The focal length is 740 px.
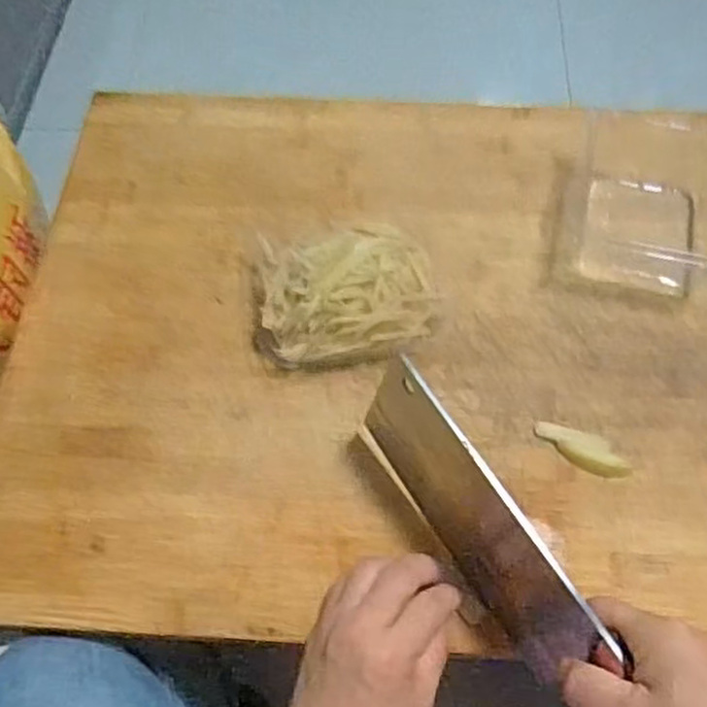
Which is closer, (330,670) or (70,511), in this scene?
(330,670)

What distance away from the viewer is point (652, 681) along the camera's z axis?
31.9 cm

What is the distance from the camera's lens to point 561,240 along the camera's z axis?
57.6 centimetres

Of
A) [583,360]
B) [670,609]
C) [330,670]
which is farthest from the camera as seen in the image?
[583,360]

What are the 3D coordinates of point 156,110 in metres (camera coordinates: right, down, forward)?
(-0.173, -0.214, 0.647)

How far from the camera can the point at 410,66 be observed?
145.2 centimetres

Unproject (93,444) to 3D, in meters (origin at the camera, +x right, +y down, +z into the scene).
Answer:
(-0.176, 0.061, 0.499)

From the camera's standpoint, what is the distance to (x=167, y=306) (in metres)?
0.553

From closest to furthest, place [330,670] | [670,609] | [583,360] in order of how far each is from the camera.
[330,670]
[670,609]
[583,360]

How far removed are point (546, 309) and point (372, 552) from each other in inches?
8.75

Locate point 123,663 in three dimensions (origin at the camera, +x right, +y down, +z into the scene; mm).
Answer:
(-143, 194, 460)

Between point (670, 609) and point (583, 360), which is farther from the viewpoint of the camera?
point (583, 360)

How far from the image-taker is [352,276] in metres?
0.500

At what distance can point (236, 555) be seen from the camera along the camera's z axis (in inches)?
18.30

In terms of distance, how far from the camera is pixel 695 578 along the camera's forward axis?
0.456 metres

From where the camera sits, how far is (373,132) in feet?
2.066

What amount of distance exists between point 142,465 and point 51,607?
0.100m

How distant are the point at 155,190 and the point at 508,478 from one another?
1.190 feet

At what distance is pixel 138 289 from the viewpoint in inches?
22.06

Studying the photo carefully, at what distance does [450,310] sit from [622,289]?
0.431 ft

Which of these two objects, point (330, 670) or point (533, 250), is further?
point (533, 250)

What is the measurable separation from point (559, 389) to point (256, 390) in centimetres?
21.2

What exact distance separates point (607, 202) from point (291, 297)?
277 millimetres
